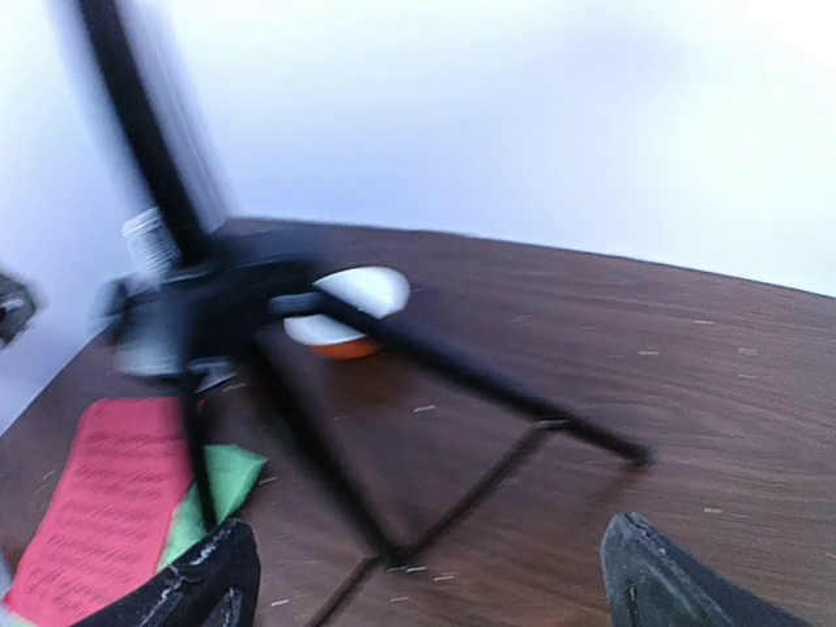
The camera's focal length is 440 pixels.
Query: Depth from the camera, the red page @ [97, 547] as reference: is the tripod leg @ [318, 453] farther or closer?
Result: closer
Query: Is it left or right that the red page @ [97, 547] needs to move in order to be horizontally centred in the image?
Result: right
Query: Which sideways move, left or right, lines the gripper up with the tripod leg @ [318, 453]?
Result: left
